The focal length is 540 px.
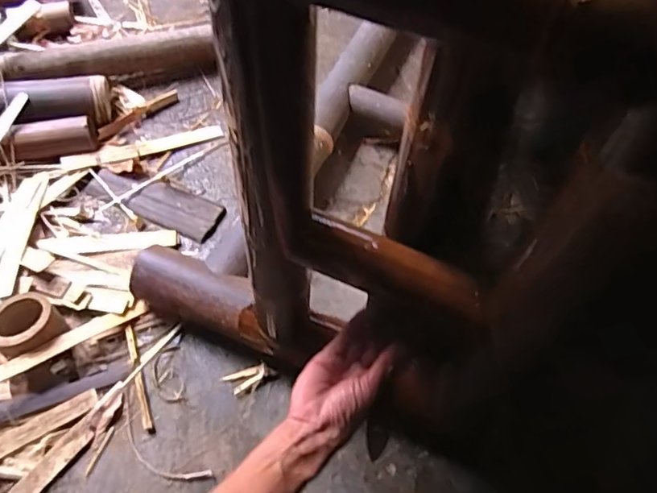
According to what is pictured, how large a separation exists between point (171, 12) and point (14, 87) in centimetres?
45.2

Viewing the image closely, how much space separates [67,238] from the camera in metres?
0.806

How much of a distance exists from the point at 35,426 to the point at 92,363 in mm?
99

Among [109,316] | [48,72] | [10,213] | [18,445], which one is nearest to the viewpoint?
[18,445]

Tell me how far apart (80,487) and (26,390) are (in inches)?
5.79

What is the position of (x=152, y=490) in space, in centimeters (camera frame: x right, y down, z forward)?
(-20.6, 28.5, 61.9)

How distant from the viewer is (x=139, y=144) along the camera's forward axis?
935 mm

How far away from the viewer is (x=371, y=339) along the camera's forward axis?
1.759 ft

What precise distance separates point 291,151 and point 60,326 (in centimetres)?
49.7

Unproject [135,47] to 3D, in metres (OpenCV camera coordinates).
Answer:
(-0.361, -0.371, 0.991)

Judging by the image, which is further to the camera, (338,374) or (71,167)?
(71,167)

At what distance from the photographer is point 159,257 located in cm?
71.4

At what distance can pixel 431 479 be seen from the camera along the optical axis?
2.106 ft

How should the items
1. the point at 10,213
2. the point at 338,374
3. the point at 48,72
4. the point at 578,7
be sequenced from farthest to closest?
1. the point at 48,72
2. the point at 10,213
3. the point at 338,374
4. the point at 578,7

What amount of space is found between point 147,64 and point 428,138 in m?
0.793

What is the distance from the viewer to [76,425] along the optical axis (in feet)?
2.111

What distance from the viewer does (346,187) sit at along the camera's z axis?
909 mm

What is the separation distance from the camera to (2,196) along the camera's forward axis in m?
0.848

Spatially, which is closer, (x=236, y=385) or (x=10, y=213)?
(x=236, y=385)

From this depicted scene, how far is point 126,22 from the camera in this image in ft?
3.759

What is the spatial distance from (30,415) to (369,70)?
765mm

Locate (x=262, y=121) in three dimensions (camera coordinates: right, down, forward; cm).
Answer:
(-4.9, -9.2, 39.4)

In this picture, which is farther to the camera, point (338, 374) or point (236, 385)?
point (236, 385)
